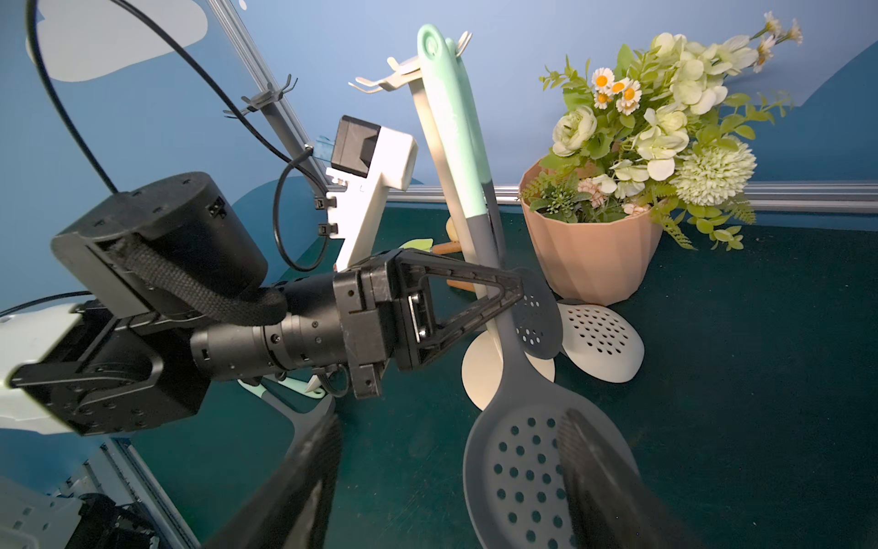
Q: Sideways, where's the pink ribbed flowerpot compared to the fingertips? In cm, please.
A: right by 19.9
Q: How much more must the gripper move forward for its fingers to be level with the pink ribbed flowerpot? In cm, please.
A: 30.3
